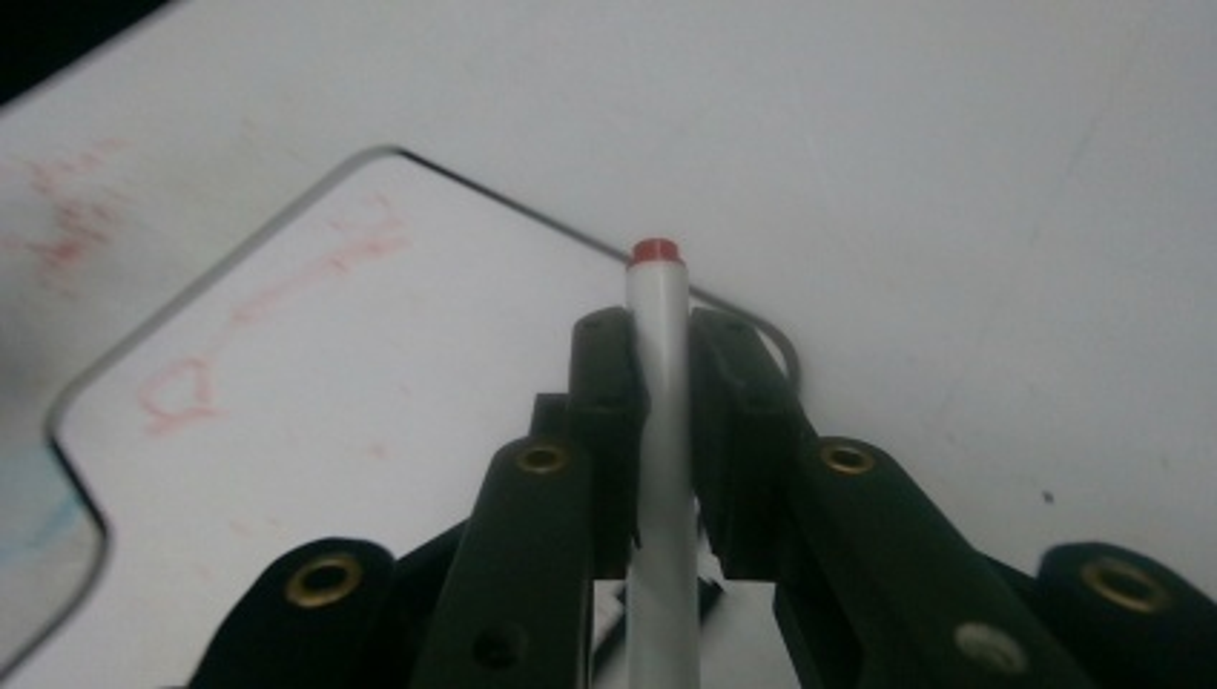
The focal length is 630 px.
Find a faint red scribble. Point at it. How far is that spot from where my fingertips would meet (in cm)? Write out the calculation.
Where the fingertips would meet: at (656, 380), depth ≈ 11.2 cm
Faint red scribble: at (176, 394), depth ≈ 20.3 cm
Forward = object depth - fingertip depth = 20.3 - 11.2 = 9.1 cm
Right of the fingertips ≈ -15.0 cm
Down from the fingertips ≈ 1.0 cm
Straight-line distance = √(forward² + right² + down²) = √(9.1² + (-15.0)² + 1.0²) = 17.6 cm
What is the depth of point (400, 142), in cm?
26.6
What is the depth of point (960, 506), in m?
0.139
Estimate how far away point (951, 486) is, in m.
0.142
